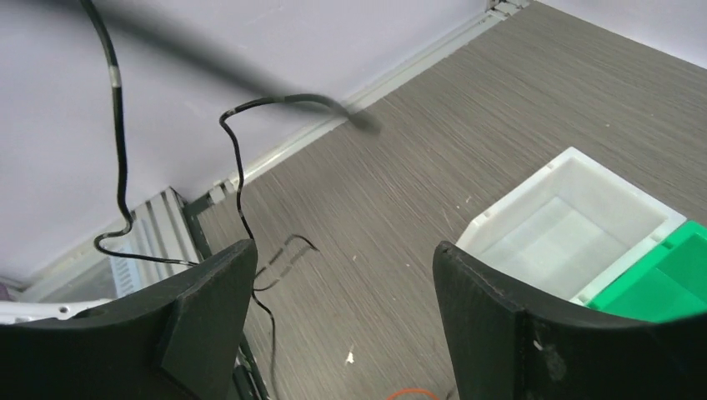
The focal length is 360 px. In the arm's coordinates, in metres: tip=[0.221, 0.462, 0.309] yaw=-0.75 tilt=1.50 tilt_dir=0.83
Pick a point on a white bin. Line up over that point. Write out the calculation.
White bin: pixel (567, 221)
Where the gripper would land: (412, 377)
Offset right in the picture: about 0.201 m
Offset up in the picture: about 0.156 m
Picture right, in the arm's axes = (cos(yaw), sin(yaw)) = (cos(-0.75), sin(-0.75)) = (0.732, -0.682)
Picture up, in the arm's axes = (-sin(yaw), cos(yaw)) = (0.682, 0.732)
Move = offset right * picture right + offset up * picture up = 0.201 * (0.732, -0.682) + 0.156 * (0.682, 0.732) = (0.254, -0.023) m
Target = tip + move = (0.221, 0.462) + (0.254, -0.023) = (0.475, 0.439) m
Length of the move = sqrt(0.254^2 + (-0.023)^2) = 0.255 m
Already lined up (within 0.02 m)? 0.255 >= 0.02, so no
